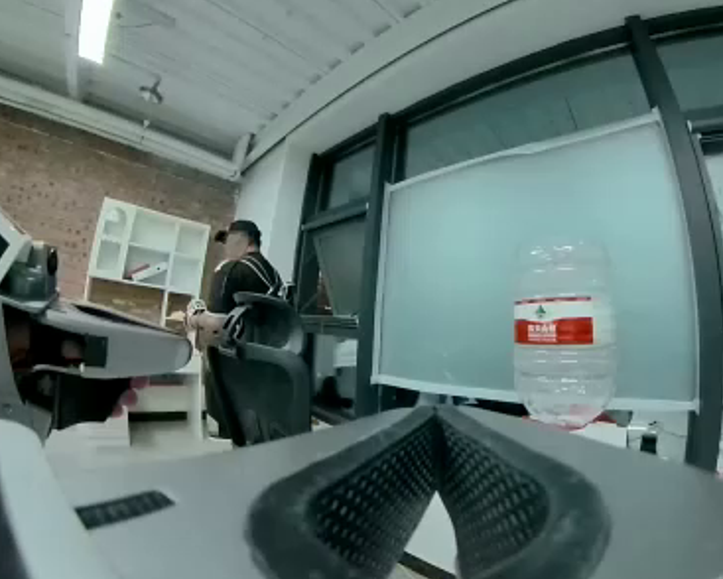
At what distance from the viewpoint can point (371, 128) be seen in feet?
7.341

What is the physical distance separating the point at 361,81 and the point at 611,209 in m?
1.809

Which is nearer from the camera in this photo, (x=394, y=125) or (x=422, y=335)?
(x=422, y=335)

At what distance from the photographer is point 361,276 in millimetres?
2009

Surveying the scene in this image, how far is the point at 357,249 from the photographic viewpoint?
210.0cm

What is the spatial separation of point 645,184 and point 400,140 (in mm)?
1631

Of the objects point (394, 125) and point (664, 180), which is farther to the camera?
point (394, 125)

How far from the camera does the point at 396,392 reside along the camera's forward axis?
174.1 cm

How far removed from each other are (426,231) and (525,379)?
3.798 feet

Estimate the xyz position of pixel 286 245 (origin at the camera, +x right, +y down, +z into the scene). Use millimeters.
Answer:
(-635, -363, 2560)

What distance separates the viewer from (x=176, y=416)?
3214mm

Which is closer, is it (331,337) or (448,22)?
(448,22)

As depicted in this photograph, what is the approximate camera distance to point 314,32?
1655 mm

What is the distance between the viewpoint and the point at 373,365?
1745 millimetres

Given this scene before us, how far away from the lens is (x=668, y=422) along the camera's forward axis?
0.659 metres

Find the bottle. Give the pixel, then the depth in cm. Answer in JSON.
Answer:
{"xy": [564, 329], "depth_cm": 50.3}

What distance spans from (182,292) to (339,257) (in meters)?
1.977

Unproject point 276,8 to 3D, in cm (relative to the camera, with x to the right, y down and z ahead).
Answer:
(-65.0, -172.6, 146.5)
